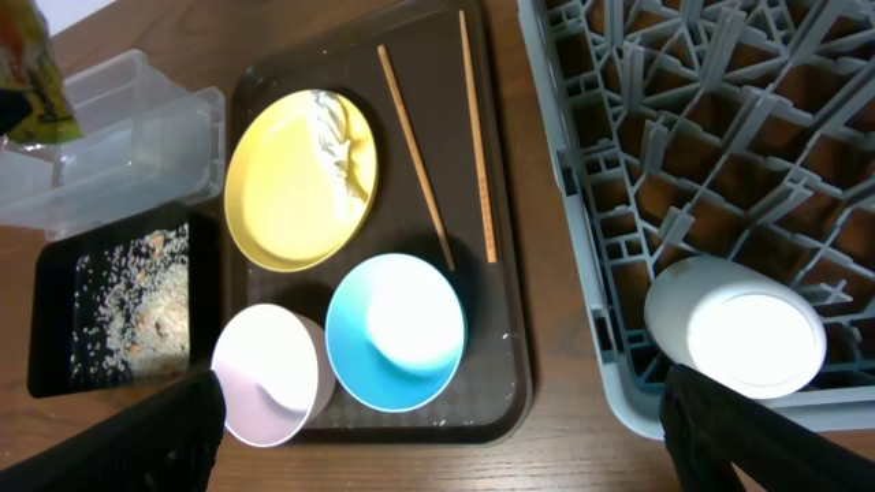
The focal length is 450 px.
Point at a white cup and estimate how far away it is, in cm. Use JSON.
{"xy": [733, 325], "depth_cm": 20.7}
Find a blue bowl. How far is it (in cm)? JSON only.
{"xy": [397, 330], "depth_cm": 38.2}
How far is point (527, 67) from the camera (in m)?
0.38
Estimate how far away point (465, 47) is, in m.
0.40
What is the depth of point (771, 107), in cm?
28.6
